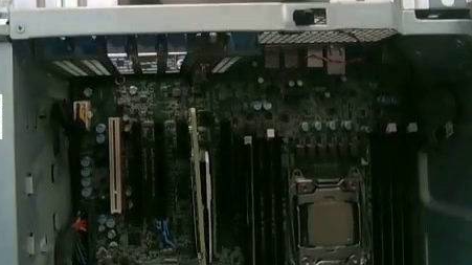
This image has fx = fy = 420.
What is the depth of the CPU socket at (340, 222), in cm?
40.3
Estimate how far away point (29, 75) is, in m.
0.27
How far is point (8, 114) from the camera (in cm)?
23.8
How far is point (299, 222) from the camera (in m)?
0.39
